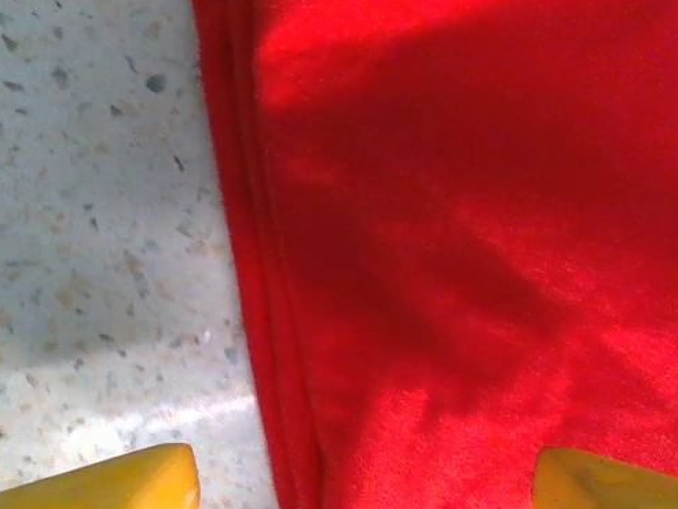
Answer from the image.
### camera to the surface at column 308, row 95 distance pls
[A] 94 mm
[B] 420 mm
[C] 889 mm
[D] 199 mm
[A] 94 mm

### At what distance from the camera does the surface at column 570, row 98 appear?
[A] 67 mm
[B] 101 mm
[B] 101 mm

### Give the depth of the surface at column 147, row 76 relative to the camera.
[A] 97 mm
[B] 194 mm
[C] 49 mm
[A] 97 mm

### how far is it the surface at column 443, row 130 to the surface at column 519, row 90
[A] 32 mm
[B] 16 mm
[B] 16 mm

### Estimate the real-world distance between the surface at column 147, row 76 and the surface at column 570, row 98.
[A] 11 mm
[B] 21 mm
[C] 40 mm
[D] 78 mm
[D] 78 mm

### What's the length of the vector from the surface at column 590, row 333 to the surface at column 308, row 95?
[A] 76 mm
[B] 38 mm
[A] 76 mm

